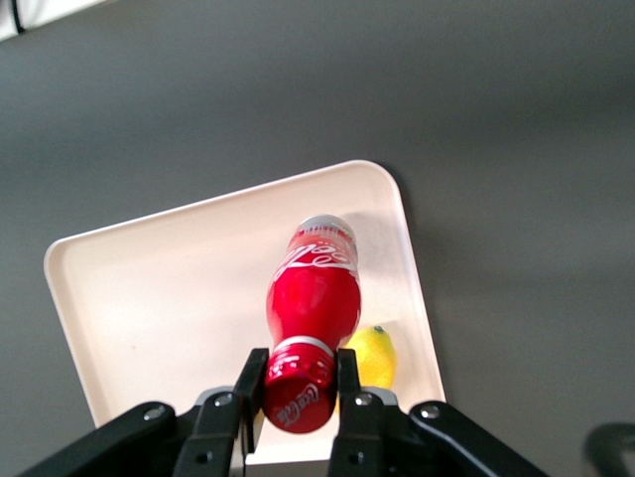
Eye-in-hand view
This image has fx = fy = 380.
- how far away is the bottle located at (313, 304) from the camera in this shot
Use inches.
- 6.3 in from the camera.
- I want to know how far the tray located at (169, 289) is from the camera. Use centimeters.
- Maybe 37.2 cm.
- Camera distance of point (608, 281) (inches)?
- Maybe 11.5 in.
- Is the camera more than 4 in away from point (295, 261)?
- Yes
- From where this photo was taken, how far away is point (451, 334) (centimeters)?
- 32.3 cm.
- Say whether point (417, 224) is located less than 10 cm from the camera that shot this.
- No
